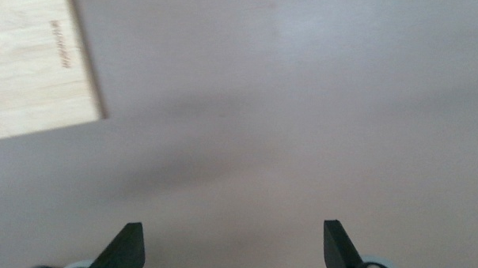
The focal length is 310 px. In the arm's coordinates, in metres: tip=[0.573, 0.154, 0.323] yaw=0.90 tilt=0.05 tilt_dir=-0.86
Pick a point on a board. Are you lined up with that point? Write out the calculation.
Board: at (39, 49)
Spot straight below the gripper: (248, 117)
Error right in the picture ≈ -0.304 m
Error up in the picture ≈ 0.110 m
Picture right, in the arm's axes = (cos(yaw), sin(yaw)) = (cos(0.90), sin(0.90)) = (0.622, 0.783)
Picture up, in the arm's axes = (-sin(yaw), cos(yaw)) = (-0.783, 0.622)
Move = error right · picture right + error up · picture up = -0.304 · (0.622, 0.783) + 0.110 · (-0.783, 0.622) = (-0.275, -0.170) m
Goal = tip + move = (0.573, 0.154) + (-0.275, -0.170) = (0.298, -0.016) m
Length of the move = √((-0.275)² + (-0.170)²) = 0.323 m
Lined up (within 0.02 m)? 0.323 ≥ 0.02, so no
